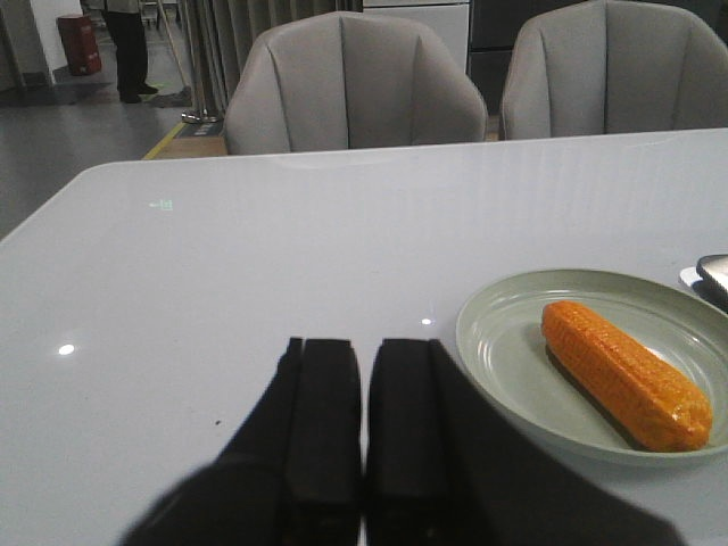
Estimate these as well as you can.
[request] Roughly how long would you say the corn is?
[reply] 126 mm
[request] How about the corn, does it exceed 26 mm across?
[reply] Yep
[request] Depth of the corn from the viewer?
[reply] 307 mm
